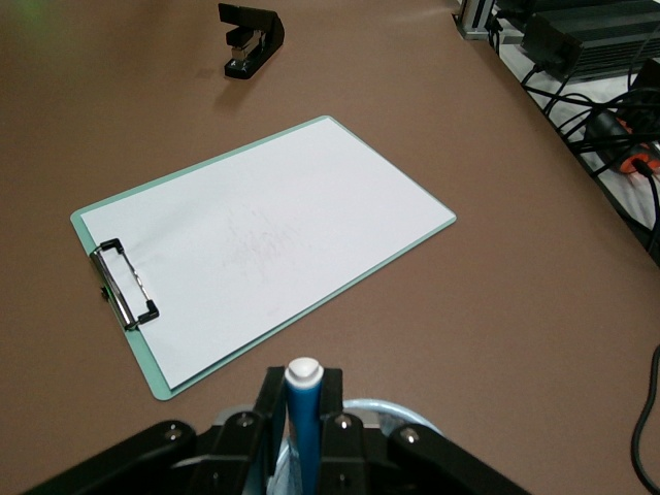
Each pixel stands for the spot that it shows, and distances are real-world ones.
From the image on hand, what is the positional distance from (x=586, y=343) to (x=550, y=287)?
5.6 cm

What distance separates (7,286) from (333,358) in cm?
27.5

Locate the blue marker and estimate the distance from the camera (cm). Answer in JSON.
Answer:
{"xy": [305, 411], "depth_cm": 14.6}

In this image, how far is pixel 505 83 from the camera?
23.04 inches

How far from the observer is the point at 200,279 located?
33.7 cm

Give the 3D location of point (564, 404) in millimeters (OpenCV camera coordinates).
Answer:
(167, 112, 285)

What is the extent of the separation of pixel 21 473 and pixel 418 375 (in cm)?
26.2

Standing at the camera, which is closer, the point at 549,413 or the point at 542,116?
the point at 549,413

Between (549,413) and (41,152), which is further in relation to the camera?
(41,152)

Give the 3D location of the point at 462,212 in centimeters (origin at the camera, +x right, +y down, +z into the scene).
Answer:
(13.2, -3.7, 40.6)

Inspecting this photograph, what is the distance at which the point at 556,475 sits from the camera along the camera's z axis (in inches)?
10.02

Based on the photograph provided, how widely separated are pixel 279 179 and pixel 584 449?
13.53 inches

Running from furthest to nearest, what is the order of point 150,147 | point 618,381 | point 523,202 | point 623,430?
point 150,147 → point 523,202 → point 618,381 → point 623,430

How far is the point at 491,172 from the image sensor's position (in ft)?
1.478

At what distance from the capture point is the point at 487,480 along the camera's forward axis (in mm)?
93

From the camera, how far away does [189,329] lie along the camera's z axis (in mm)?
305

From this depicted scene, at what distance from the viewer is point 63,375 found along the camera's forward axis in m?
0.282

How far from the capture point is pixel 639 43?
592 millimetres
